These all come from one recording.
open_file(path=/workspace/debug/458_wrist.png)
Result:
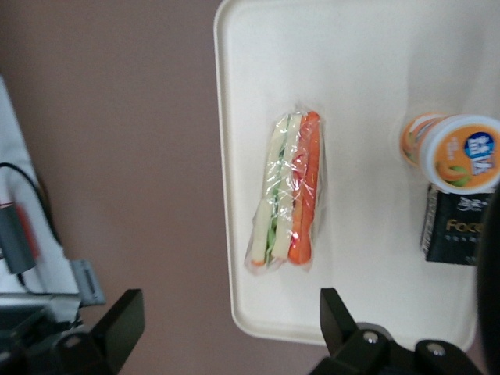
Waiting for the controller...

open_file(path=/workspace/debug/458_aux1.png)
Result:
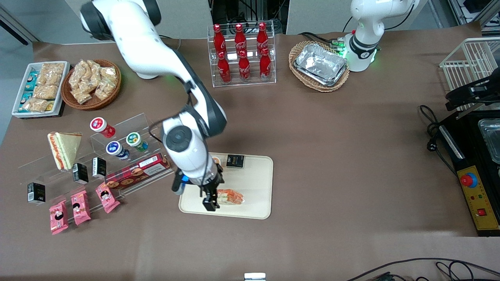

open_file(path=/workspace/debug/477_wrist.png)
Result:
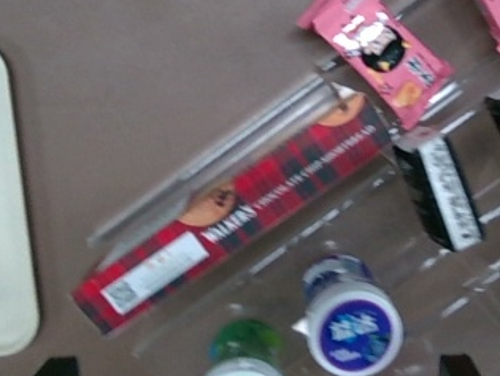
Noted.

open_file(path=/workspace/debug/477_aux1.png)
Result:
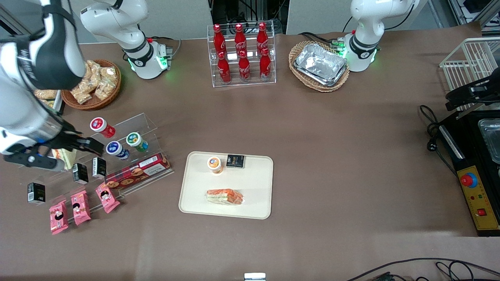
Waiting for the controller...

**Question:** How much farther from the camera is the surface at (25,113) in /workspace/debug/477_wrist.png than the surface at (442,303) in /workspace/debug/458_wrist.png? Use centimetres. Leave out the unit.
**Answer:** 19.3

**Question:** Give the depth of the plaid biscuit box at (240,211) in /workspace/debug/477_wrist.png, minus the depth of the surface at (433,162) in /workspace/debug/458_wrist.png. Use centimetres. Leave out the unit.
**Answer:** 20.6

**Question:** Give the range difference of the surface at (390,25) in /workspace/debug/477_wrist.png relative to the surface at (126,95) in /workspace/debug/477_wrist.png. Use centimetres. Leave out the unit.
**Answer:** -7.9

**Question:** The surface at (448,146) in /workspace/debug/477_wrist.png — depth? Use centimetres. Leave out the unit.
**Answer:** 37.0

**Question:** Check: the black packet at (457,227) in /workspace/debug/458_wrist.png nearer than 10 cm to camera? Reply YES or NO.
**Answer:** NO

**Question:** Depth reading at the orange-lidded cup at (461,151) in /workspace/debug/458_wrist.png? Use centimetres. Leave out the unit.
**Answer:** 19.9

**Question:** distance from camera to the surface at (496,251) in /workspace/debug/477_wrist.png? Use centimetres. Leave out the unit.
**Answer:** 52.4

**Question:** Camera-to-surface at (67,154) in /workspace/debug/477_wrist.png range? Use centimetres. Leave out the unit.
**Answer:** 52.0

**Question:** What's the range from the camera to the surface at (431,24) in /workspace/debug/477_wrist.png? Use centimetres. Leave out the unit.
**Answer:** 48.9

